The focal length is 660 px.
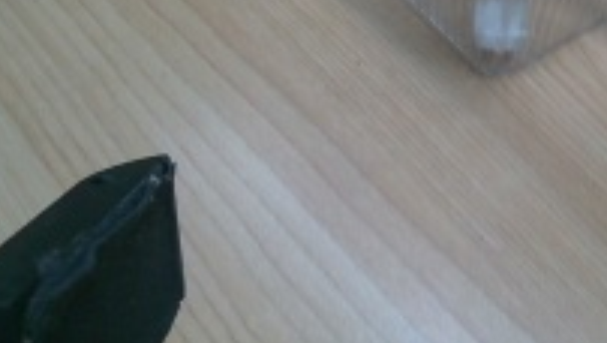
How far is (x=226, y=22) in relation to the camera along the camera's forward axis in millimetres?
254

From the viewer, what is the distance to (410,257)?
193 mm

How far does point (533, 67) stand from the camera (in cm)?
22.5

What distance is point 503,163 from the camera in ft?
0.68

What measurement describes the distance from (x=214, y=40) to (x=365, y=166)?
0.263 ft

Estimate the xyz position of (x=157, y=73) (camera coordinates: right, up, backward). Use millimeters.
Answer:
(-51, 35, -244)

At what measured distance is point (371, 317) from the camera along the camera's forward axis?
0.18 m

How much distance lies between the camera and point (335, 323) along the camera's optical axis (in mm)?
185

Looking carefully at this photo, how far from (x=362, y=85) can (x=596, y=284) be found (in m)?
0.10

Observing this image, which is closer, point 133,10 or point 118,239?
point 118,239

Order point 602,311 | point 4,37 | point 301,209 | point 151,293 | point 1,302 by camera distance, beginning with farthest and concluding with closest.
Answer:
point 4,37 > point 301,209 > point 602,311 > point 151,293 > point 1,302

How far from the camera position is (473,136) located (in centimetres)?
21.3

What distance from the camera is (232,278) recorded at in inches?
7.76

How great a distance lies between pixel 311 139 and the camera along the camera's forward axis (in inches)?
8.66

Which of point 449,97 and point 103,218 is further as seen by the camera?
point 449,97

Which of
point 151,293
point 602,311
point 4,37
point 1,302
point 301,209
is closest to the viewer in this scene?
point 1,302

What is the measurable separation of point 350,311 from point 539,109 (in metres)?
0.10

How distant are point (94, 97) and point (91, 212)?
172 millimetres

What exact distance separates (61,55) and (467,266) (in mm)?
167

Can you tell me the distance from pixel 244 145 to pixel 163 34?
0.06m

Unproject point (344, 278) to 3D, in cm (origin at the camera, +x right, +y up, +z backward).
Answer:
(1.2, -3.1, -19.2)

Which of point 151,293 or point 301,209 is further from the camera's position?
point 301,209

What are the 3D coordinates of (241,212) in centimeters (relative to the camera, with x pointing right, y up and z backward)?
(-1.8, -1.2, -20.9)
